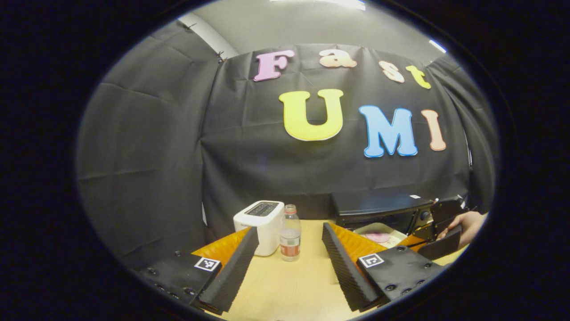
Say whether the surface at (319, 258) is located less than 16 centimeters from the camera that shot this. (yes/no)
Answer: no
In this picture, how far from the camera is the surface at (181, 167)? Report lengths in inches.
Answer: 22.7 inches
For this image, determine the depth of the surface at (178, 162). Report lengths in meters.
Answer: 0.560 meters
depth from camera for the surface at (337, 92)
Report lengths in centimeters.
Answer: 67.7 centimeters
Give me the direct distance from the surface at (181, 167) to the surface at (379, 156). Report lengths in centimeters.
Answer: 101.0 centimeters
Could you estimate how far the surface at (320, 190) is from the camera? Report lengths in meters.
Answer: 0.696 meters
